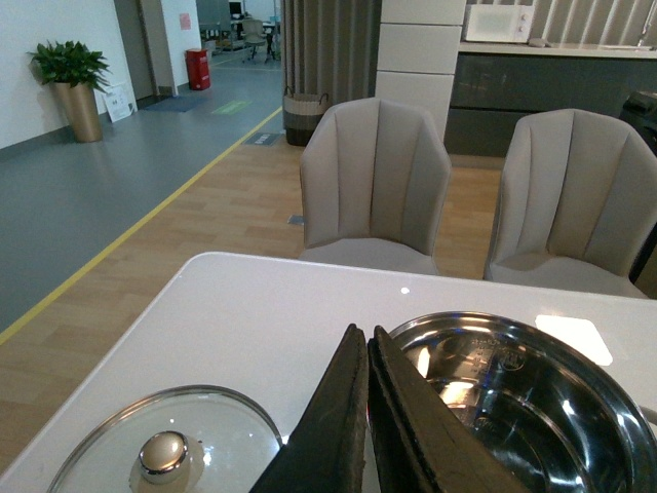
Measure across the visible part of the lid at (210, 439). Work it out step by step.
Actual span ≈ 22.3 cm
Edge pixels: (84, 439), (280, 439)
Apparent span = 280 − 84 = 196 px
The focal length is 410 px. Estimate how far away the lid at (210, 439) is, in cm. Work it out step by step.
Depth = focal length × actual span / apparent span = 410 × 22.3 / 196 = 46.6 cm
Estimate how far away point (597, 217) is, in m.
1.30
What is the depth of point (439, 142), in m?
1.29
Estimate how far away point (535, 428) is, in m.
0.41
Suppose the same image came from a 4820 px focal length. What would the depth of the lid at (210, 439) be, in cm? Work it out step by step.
Depth = focal length × actual span / apparent span = 4820 × 22.3 / 196 = 548.4 cm
